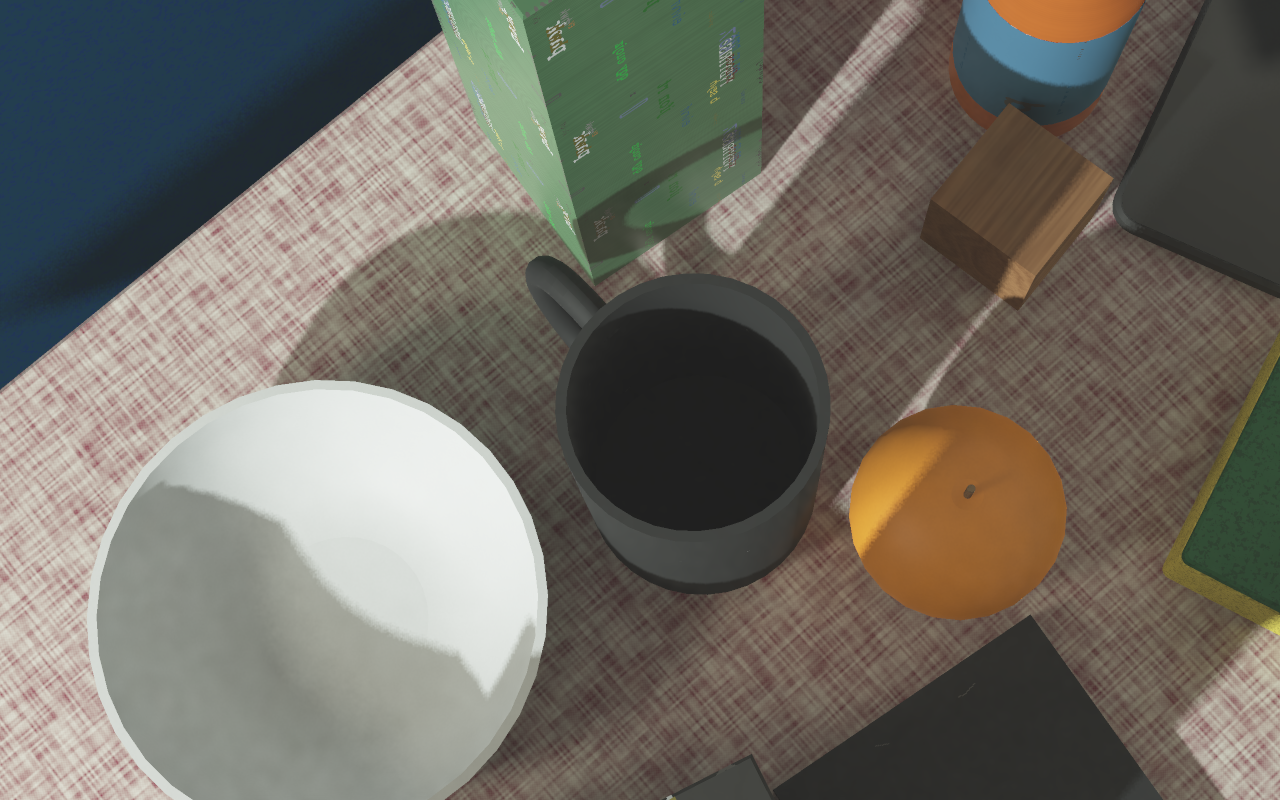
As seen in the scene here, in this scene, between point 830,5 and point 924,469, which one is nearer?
point 924,469

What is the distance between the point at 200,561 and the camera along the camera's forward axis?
0.641 metres

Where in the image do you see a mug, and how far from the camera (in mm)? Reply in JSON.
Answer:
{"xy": [688, 422], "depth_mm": 651}

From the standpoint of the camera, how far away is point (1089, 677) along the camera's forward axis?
0.629 m

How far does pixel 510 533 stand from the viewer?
0.623 metres

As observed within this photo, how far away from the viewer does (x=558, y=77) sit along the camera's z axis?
1.621ft

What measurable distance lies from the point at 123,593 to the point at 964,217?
0.952 feet

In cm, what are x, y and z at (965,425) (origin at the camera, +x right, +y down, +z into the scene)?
(9.8, 0.8, 59.5)

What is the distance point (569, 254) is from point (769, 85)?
91mm

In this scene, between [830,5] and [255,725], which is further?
[830,5]

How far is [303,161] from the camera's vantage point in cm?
68.3

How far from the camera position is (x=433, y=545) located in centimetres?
64.5

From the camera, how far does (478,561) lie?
0.637m

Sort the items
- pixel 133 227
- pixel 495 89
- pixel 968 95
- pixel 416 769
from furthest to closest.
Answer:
1. pixel 133 227
2. pixel 968 95
3. pixel 416 769
4. pixel 495 89

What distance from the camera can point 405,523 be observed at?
0.648m

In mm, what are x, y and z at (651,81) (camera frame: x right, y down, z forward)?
(3, -86, 536)

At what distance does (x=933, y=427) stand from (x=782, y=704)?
0.106m

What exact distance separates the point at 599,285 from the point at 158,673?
19.2 centimetres
